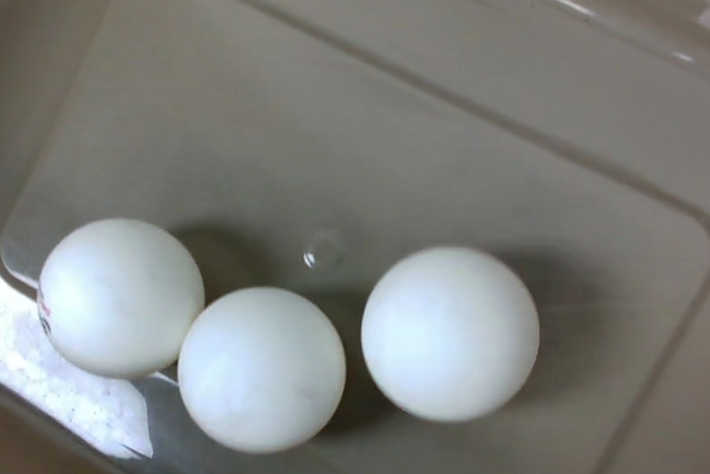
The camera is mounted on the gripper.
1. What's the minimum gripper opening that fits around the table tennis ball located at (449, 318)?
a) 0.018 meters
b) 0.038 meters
b
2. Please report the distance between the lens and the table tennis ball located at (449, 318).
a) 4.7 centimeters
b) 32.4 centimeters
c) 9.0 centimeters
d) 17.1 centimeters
d
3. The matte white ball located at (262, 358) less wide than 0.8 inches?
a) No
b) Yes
a
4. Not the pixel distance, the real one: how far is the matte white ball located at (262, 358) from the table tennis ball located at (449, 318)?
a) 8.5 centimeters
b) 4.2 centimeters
b
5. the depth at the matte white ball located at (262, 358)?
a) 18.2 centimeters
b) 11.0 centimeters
a
